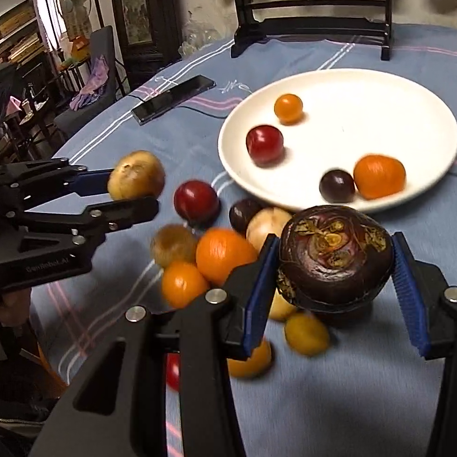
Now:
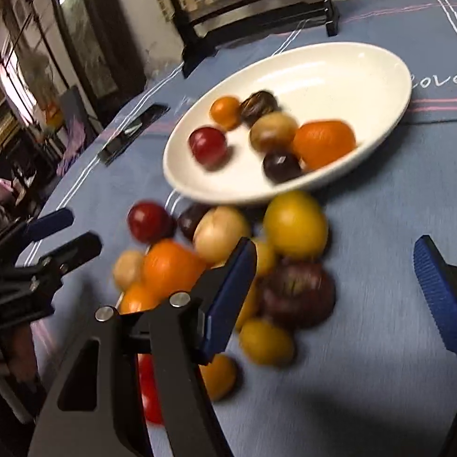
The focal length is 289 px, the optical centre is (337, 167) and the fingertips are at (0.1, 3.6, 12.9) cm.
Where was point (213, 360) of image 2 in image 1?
[252, 354]
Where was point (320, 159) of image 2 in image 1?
[375, 190]
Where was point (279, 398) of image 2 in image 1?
[306, 382]
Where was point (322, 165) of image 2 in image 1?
[377, 197]
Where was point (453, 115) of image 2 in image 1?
out of view
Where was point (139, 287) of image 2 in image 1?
[186, 264]
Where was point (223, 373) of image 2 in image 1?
[259, 355]
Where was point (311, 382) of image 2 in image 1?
[336, 375]
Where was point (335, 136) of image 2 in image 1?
[391, 174]
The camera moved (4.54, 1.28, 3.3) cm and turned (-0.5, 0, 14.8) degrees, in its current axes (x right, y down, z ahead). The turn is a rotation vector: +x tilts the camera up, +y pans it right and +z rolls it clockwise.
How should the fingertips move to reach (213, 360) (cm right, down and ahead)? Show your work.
Match in image 1: (252, 354)
Lens distortion: too large to triangulate
Estimated depth ≈ 11.3 cm
Right of the camera ≈ -6.3 cm
Down from the camera ≈ 9.9 cm
Offset = (right, down, depth) − fingertips = (-6.3, 9.9, 11.3) − (0.1, 3.6, 12.9) = (-6.4, 6.3, -1.6) cm
Between the fingers? no
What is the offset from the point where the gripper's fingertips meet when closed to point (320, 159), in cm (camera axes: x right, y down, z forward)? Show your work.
Match in image 1: (375, 190)
Lens distortion: small
Without the rotation = (375, 190) rotated by (0.5, 0, -14.8) degrees = (379, 177)
Parallax in x = 379 − 320 = 59 px
Pixels from centre = 379 − 337 = 42 px
Depth = (focal length × move right − pixels from centre × move ahead) ÷ parallax = (289 × 4.54 − 42 × 3.3) ÷ 59 = (1312.06 − 138.6) ÷ 59 = 1173.46 ÷ 59 = 19.9 cm
Right of the camera = (x − centre x) × depth ÷ focal length = (320 − 337) × 19.9 ÷ 289 = -1.2 cm
Down from the camera = (y − centre y) × depth ÷ focal length = (159 − 167) × 19.9 ÷ 289 = -0.6 cm
Offset = (right, down, depth) − fingertips = (-1.2, -0.6, 19.9) − (0.1, 3.6, 12.9) = (-1.3, -4.2, 7.0) cm
Between the fingers? no
